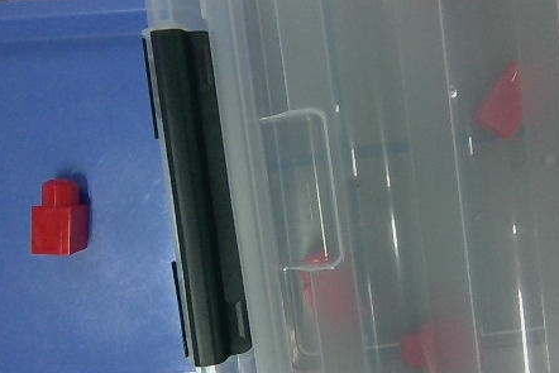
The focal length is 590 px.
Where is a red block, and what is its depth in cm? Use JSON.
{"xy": [60, 221], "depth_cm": 44.9}
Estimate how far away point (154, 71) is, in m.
0.296
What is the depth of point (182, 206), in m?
0.296
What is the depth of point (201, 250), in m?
0.298
